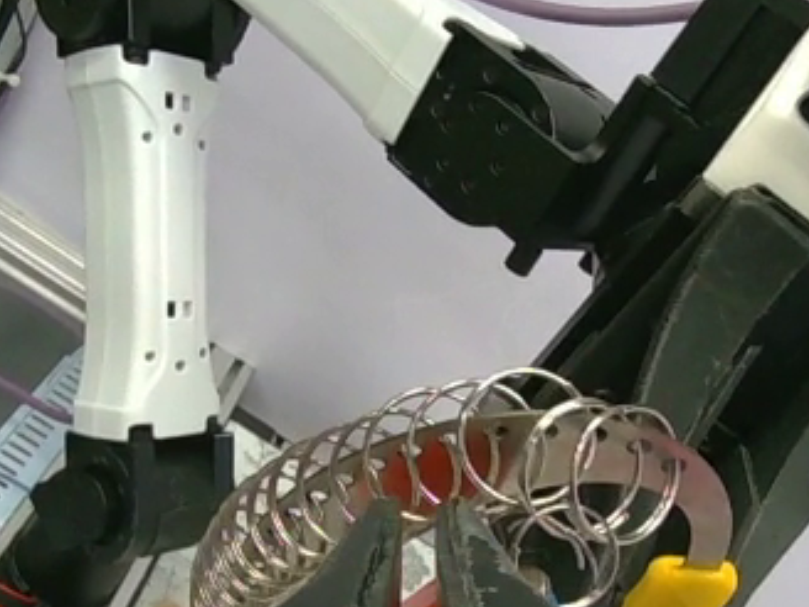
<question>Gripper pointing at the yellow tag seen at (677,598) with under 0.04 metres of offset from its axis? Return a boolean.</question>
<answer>False</answer>
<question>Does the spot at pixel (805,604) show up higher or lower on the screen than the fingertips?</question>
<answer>Lower.</answer>
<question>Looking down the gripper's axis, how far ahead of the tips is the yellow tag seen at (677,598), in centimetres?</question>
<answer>1.0 centimetres.</answer>
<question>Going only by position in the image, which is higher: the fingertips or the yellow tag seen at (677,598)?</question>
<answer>The fingertips.</answer>
